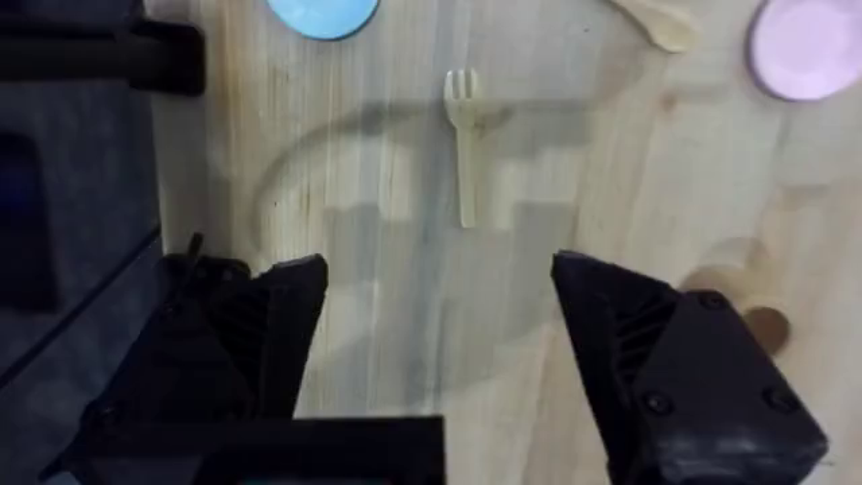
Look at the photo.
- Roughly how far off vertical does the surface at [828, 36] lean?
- 87 degrees
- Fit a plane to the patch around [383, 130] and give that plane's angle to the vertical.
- 90 degrees
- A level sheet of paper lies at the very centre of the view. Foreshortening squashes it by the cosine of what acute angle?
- 18 degrees
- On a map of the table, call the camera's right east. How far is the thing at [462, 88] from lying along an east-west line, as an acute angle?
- 89 degrees
